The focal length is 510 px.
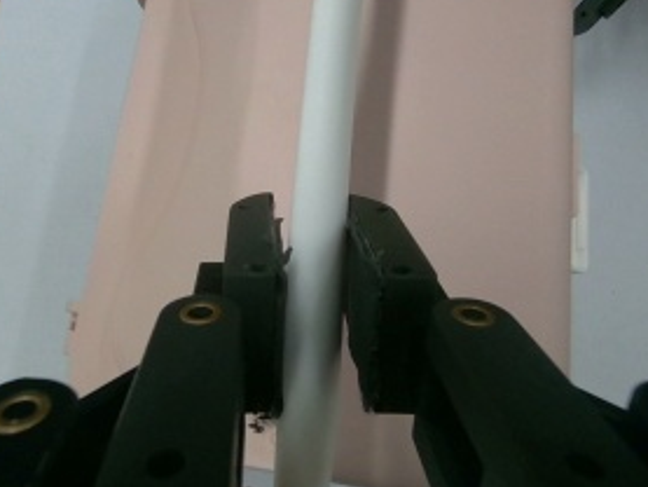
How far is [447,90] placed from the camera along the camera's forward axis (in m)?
0.166

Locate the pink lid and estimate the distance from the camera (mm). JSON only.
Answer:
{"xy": [471, 104], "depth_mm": 165}

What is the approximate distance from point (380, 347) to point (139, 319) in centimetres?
10.7

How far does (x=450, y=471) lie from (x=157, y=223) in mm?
132

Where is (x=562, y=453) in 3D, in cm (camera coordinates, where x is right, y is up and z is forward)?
(2.4, -2.1, 5.4)

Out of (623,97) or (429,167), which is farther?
(623,97)

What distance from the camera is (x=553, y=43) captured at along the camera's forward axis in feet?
0.561

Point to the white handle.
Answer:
(331, 115)

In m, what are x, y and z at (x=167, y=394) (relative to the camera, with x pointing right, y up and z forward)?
(-0.019, -0.018, 0.059)

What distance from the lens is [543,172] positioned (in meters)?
0.159

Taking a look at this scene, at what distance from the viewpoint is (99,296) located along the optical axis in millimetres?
173

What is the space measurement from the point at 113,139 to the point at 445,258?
0.262 meters

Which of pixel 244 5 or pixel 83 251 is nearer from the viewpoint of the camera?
pixel 244 5

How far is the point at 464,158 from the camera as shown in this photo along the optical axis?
0.160m

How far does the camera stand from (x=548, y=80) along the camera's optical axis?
0.548 feet

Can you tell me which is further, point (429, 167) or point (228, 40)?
point (228, 40)

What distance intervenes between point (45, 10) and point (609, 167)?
1.314 feet

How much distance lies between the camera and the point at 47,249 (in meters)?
0.313

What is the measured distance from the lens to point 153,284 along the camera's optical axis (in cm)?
16.6
